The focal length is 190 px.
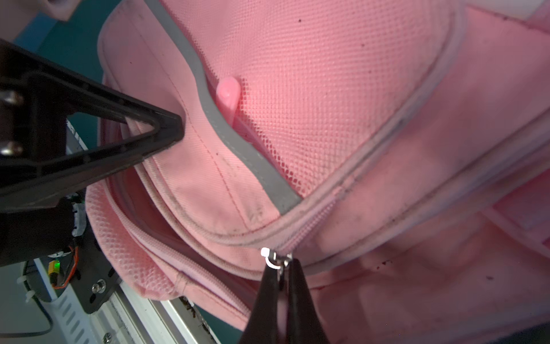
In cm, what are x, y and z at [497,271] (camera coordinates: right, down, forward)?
(10.2, 4.5, 8.8)

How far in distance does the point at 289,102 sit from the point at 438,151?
0.063m

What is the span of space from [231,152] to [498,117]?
4.26 inches

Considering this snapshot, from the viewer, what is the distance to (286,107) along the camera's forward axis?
89 millimetres

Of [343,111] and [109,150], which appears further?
[109,150]

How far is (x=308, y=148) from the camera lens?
0.083m

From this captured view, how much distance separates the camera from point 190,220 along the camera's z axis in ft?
0.367

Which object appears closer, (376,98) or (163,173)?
(376,98)

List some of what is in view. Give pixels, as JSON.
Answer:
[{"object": "mesh pocket", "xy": [327, 89]}]

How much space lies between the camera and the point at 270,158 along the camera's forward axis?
0.091m

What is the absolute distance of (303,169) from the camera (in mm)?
84

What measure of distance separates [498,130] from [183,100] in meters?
0.148

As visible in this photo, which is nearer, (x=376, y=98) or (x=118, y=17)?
(x=376, y=98)

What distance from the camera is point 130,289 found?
20.8cm

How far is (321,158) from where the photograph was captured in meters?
0.081

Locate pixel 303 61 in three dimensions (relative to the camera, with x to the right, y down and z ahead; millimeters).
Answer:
(13, -44, 87)

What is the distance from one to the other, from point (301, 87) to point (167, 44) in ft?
0.332

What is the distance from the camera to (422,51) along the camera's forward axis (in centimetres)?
6.9
